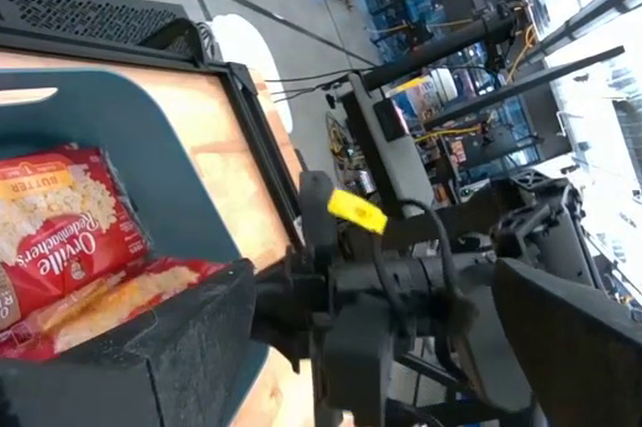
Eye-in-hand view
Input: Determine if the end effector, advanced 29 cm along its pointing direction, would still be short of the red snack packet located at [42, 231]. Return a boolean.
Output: False
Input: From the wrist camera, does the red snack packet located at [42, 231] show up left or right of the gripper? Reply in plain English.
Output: In this image, the red snack packet located at [42, 231] sits on the gripper's left.
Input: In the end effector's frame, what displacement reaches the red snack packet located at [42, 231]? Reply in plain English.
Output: In the end effector's frame, the offset from the fingertips to the red snack packet located at [42, 231] is 22.2 cm to the left, 5.5 cm down and 16.1 cm forward.
